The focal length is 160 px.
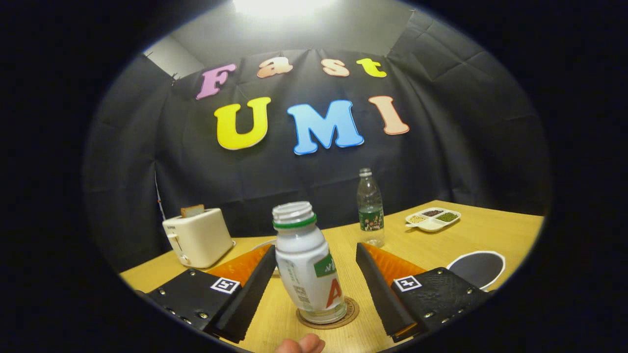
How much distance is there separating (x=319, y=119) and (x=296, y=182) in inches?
14.65

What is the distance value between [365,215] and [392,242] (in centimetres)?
12.0

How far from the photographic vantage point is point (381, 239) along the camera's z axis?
31.5 cm

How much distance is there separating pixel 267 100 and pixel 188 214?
71.8cm

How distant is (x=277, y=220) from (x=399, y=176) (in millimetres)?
768

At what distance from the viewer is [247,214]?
67.8cm

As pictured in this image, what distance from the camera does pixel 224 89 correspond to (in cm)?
69.8

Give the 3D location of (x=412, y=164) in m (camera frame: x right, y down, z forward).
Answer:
(0.496, -0.110, 0.751)

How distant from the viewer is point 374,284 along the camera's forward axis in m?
0.085

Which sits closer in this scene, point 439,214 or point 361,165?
point 439,214

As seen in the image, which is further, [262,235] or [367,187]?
[262,235]

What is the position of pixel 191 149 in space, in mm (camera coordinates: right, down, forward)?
(-695, -211, 655)

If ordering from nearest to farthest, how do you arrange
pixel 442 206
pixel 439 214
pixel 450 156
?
1. pixel 439 214
2. pixel 442 206
3. pixel 450 156

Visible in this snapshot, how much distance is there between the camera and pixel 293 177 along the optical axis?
0.707 meters

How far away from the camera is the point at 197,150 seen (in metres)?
0.660

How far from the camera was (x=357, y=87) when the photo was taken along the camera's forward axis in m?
0.760

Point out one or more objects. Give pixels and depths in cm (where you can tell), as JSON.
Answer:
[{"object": "white bottle", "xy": [308, 264]}, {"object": "snack tray", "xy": [432, 218], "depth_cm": 36.7}, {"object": "wooden table", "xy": [490, 230]}, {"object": "round coaster", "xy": [351, 316]}, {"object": "clear water bottle", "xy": [370, 208]}, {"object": "toaster", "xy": [197, 236], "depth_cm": 29.6}]

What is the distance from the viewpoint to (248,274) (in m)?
0.085
